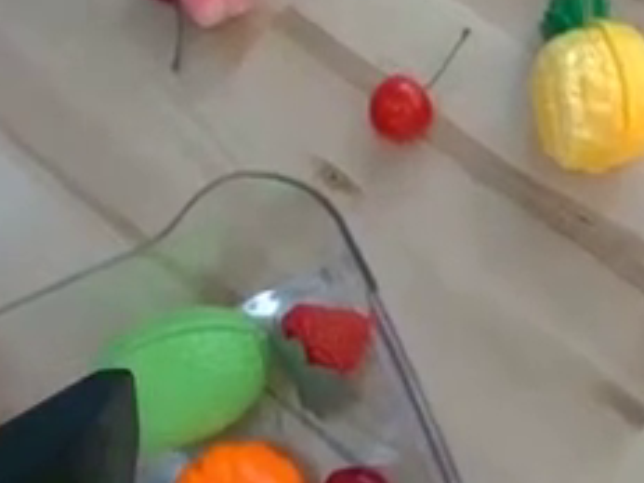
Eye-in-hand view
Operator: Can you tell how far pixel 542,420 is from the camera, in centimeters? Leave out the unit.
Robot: 34.1
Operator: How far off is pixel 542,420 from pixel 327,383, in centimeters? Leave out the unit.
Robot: 8.4
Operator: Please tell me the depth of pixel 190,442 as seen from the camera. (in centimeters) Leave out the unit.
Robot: 32.6
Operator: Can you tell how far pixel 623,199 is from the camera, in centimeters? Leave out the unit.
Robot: 35.4
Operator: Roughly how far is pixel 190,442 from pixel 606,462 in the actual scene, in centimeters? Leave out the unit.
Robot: 15.3
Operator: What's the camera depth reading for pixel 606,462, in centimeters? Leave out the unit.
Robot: 33.3
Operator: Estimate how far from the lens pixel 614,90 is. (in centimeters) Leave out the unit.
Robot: 32.0
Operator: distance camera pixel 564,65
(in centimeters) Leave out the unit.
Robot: 32.9
